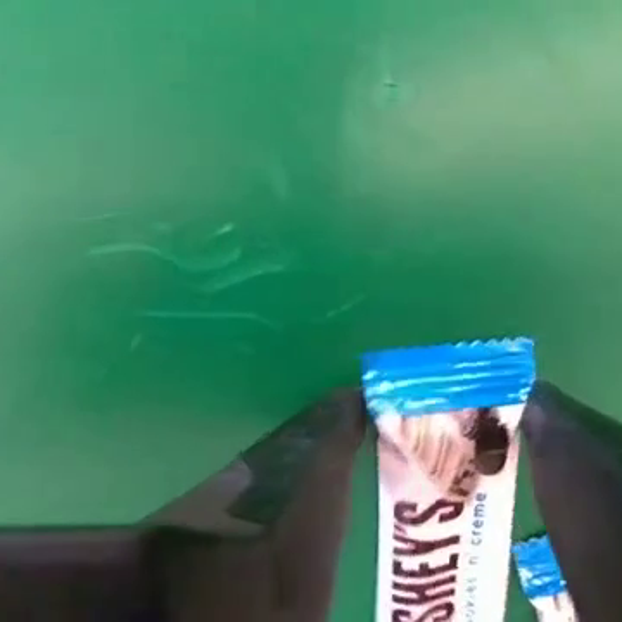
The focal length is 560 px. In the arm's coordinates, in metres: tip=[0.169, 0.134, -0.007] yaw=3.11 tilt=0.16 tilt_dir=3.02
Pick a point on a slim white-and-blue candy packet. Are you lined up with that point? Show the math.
Slim white-and-blue candy packet: pixel (441, 484)
Going straight down, the gripper lands at: (442, 407)
Gap right in the picture ≈ -0.004 m
Gap up in the picture ≈ -0.004 m
Picture right, in the arm's axes = (cos(yaw), sin(yaw)) = (cos(3.11), sin(3.11)) = (-1.000, 0.032)
Picture up, in the arm's axes = (-sin(yaw), cos(yaw)) = (-0.032, -1.000)
Move = gap right × picture right + gap up × picture up = -0.004 × (-1.000, 0.032) + (-0.004) × (-0.032, -1.000) = (0.004, 0.004) m
Target = tip + move = (0.169, 0.134) + (0.004, 0.004) = (0.173, 0.138) m
Length of the move = √(0.004² + 0.004²) = 0.006 m
Lined up (within 0.02 m)? 0.006 < 0.02, so yes
